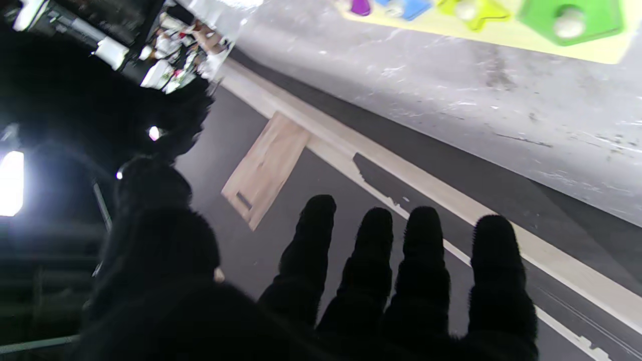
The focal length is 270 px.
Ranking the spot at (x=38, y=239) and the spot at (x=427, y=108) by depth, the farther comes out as the spot at (x=38, y=239).
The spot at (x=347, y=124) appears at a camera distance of 66.1 cm.
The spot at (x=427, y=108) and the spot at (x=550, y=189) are 22.9 cm apart.
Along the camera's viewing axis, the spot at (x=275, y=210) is 72.4 cm out.
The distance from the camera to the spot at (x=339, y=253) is 59.4 cm.
